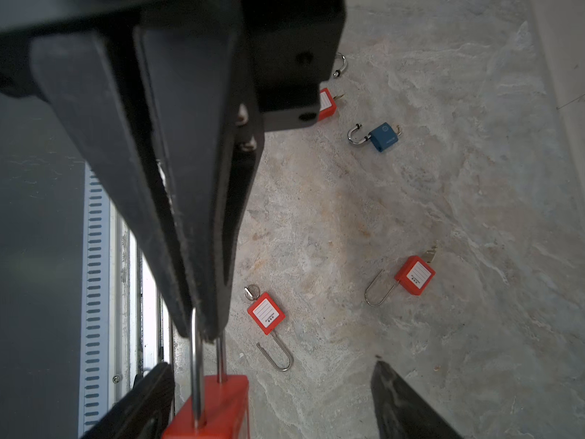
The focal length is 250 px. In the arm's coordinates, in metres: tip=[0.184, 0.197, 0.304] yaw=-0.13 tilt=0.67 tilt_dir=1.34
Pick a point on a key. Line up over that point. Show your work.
Key: at (252, 292)
Spot straight below the gripper: (248, 312)
Error right in the picture ≈ 0.006 m
Error up in the picture ≈ 0.027 m
Picture right, in the arm's axes = (cos(yaw), sin(yaw)) = (cos(-0.13), sin(-0.13)) = (0.992, -0.130)
Picture up, in the arm's axes = (-sin(yaw), cos(yaw)) = (0.130, 0.992)
Move = error right * picture right + error up * picture up = 0.006 * (0.992, -0.130) + 0.027 * (0.130, 0.992) = (0.009, 0.026) m
Goal = tip + move = (0.184, 0.197) + (0.009, 0.026) = (0.193, 0.223) m
Length of the move = sqrt(0.009^2 + 0.026^2) = 0.028 m
Lined up already (within 0.02 m)? 0.028 >= 0.02, so no
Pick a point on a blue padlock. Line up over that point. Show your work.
Blue padlock: at (384, 136)
Spot straight below the gripper: (248, 312)
Error right in the picture ≈ 0.230 m
Error up in the picture ≈ 0.269 m
Picture right, in the arm's axes = (cos(yaw), sin(yaw)) = (cos(-0.13), sin(-0.13)) = (0.992, -0.130)
Picture up, in the arm's axes = (-sin(yaw), cos(yaw)) = (0.130, 0.992)
Move = error right * picture right + error up * picture up = 0.230 * (0.992, -0.130) + 0.269 * (0.130, 0.992) = (0.263, 0.237) m
Goal = tip + move = (0.184, 0.197) + (0.263, 0.237) = (0.447, 0.434) m
Length of the move = sqrt(0.263^2 + 0.237^2) = 0.354 m
Lined up already (within 0.02 m)? 0.354 >= 0.02, so no
